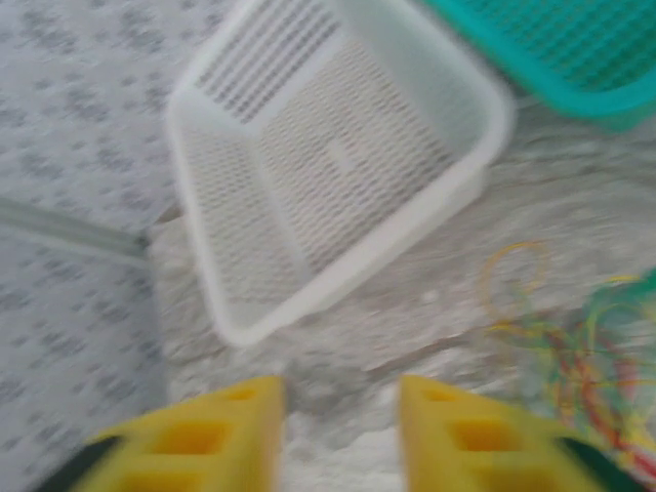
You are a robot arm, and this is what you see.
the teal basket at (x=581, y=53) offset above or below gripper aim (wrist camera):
up by 2.9 in
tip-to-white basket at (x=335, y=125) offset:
left by 0.1 in, up by 0.0 in, forward by 15.3 in
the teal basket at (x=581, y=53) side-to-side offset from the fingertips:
right by 7.4 in
